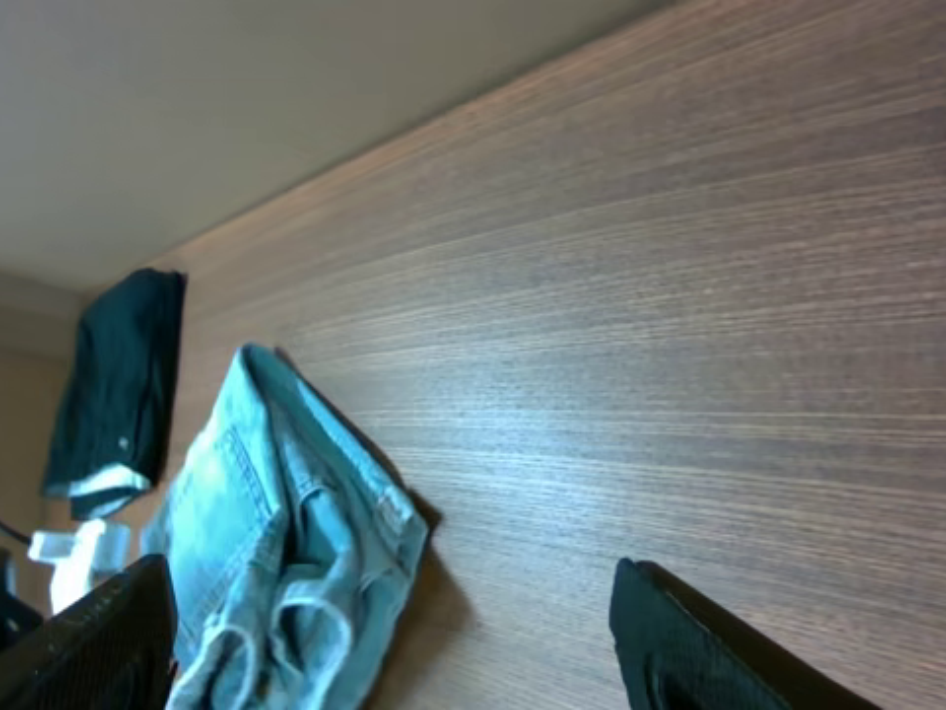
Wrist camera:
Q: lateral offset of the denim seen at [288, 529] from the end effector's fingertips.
3.0in to the left.

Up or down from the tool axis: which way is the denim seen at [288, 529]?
Down.

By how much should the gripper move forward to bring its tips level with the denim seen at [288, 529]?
9.7in.

